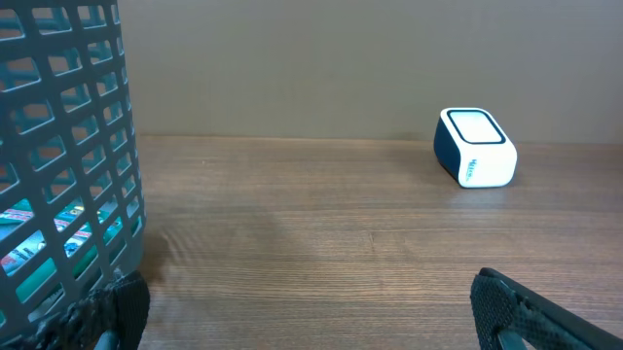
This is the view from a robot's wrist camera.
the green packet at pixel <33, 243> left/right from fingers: 154 millimeters to the left.
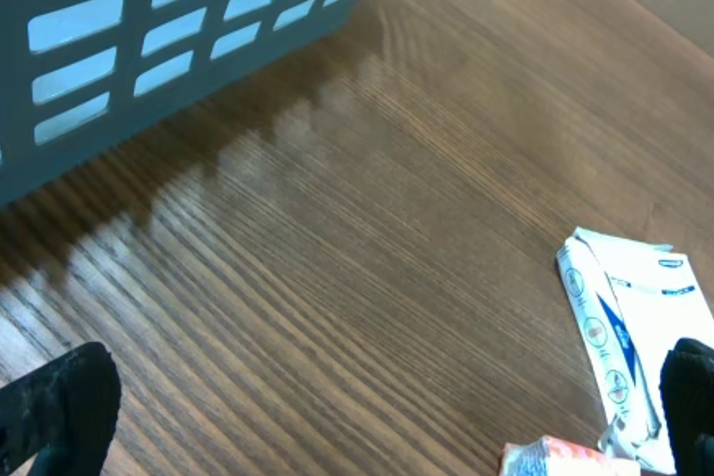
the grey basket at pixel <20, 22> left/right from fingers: 92 millimeters to the left.
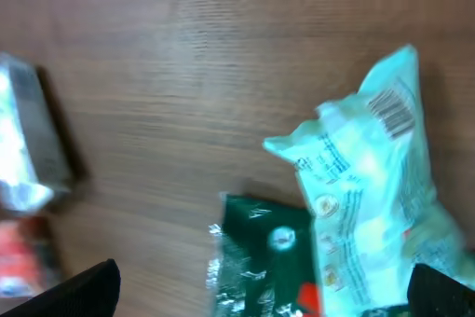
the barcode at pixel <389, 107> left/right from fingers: 55 millimeters to the right.
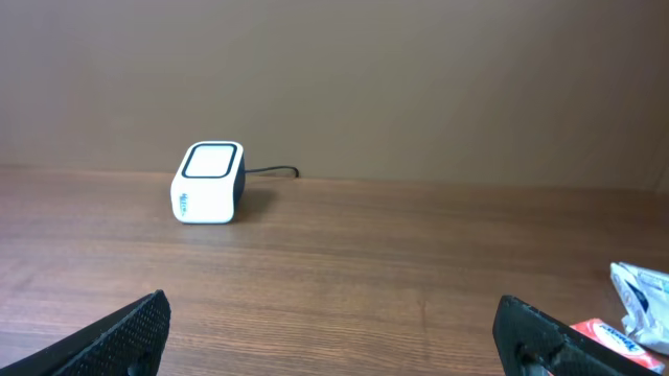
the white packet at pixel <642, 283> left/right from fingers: 321 millimeters to the right.
